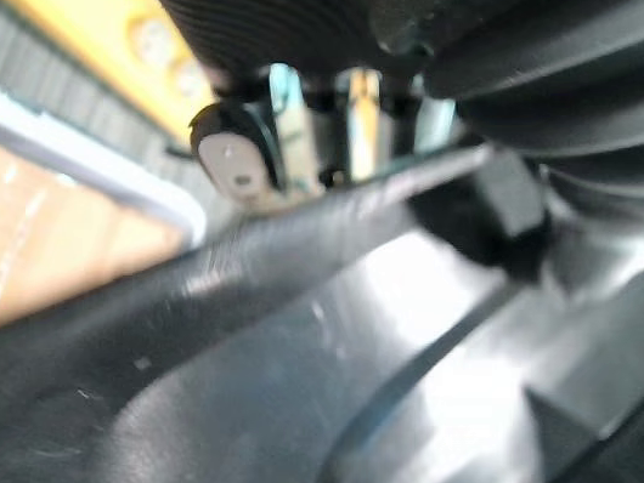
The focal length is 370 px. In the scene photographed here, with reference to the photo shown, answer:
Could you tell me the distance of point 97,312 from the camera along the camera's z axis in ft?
0.209

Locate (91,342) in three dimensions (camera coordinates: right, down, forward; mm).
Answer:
(-39, 17, 64)

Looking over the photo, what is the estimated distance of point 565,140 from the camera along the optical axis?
5.8 cm

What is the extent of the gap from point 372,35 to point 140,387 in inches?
3.19

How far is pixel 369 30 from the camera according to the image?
70 mm

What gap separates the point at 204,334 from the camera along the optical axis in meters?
0.077

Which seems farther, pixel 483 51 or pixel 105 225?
pixel 105 225

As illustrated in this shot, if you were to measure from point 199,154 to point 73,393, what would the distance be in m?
0.065

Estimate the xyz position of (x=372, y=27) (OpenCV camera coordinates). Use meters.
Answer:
(0.009, -0.037, 0.065)

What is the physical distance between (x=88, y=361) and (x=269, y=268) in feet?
0.114

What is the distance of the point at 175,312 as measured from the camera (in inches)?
2.75

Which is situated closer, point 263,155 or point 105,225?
point 263,155

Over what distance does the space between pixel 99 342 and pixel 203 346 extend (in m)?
0.020

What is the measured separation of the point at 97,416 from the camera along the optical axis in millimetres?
69

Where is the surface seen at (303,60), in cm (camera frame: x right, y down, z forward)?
(-0.4, -3.8, 8.1)

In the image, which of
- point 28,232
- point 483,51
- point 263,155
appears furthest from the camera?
point 28,232

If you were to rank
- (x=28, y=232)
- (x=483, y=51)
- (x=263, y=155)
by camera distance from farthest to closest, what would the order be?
(x=28, y=232)
(x=263, y=155)
(x=483, y=51)

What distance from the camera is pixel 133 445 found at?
75mm

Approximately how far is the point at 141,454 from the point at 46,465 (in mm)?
17

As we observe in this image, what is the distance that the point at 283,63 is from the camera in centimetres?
8.5

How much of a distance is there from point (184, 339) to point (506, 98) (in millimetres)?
73

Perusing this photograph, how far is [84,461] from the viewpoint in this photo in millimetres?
68
